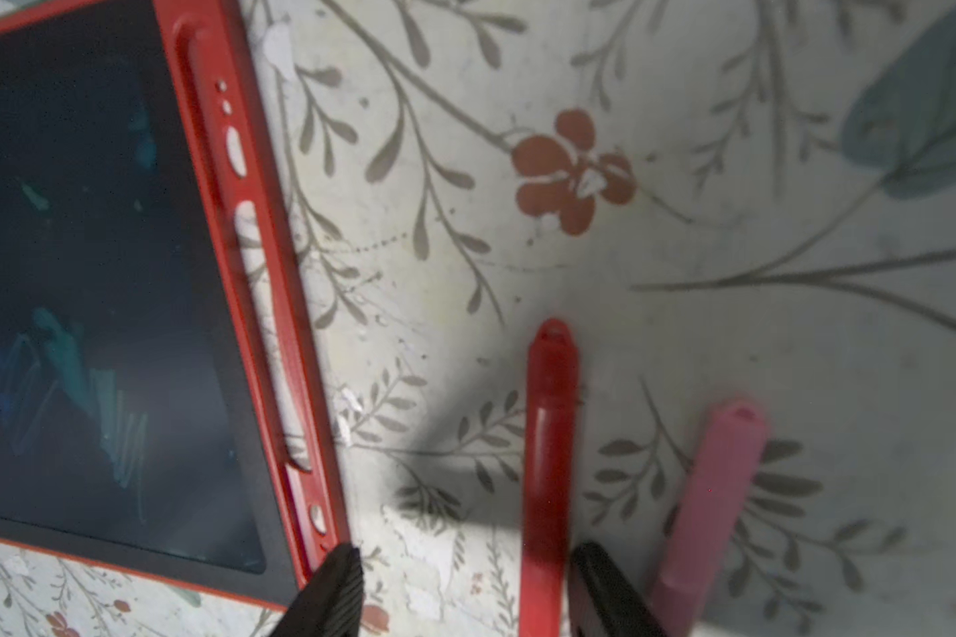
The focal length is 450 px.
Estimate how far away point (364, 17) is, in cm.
7.6
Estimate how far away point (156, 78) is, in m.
0.089
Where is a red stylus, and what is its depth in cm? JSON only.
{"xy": [552, 355], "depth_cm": 8.1}
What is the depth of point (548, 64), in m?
0.070
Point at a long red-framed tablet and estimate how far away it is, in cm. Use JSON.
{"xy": [65, 408], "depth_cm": 12.9}
